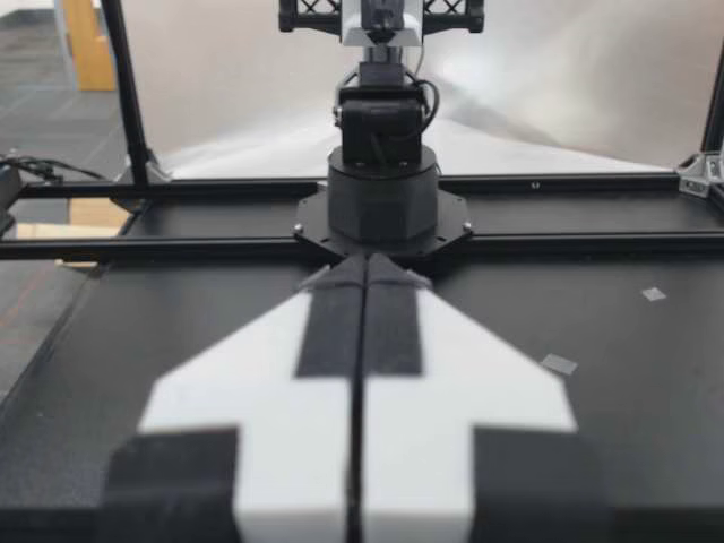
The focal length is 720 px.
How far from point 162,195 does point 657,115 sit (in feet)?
2.364

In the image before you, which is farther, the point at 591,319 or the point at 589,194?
the point at 589,194

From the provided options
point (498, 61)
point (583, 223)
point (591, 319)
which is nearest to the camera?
point (591, 319)

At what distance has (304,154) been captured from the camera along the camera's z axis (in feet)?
3.711

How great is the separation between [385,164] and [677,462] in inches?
16.31

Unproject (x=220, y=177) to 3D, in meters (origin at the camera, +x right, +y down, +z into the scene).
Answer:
(-0.209, -0.158, 1.087)

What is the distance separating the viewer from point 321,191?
3.244ft

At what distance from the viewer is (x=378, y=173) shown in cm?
77.0

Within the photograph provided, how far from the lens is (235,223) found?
3.015 ft

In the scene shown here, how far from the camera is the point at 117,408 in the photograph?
0.599 metres

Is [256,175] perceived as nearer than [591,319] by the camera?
No

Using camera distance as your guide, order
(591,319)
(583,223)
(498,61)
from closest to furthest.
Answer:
1. (591,319)
2. (583,223)
3. (498,61)

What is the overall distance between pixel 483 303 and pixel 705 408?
0.230 m

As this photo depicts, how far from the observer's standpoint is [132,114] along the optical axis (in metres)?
0.973

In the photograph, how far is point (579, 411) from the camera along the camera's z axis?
58.1cm

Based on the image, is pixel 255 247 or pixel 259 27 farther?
pixel 259 27

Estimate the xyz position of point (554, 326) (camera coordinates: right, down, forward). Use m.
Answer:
(0.188, 0.043, 0.691)

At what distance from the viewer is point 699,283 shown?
0.756 m

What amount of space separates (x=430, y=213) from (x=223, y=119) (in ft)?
1.482

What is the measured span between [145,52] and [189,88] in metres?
0.079

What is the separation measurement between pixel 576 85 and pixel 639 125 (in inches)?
4.34

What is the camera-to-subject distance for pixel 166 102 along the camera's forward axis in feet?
3.581

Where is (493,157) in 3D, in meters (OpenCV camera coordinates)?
(0.205, -0.189, 1.095)
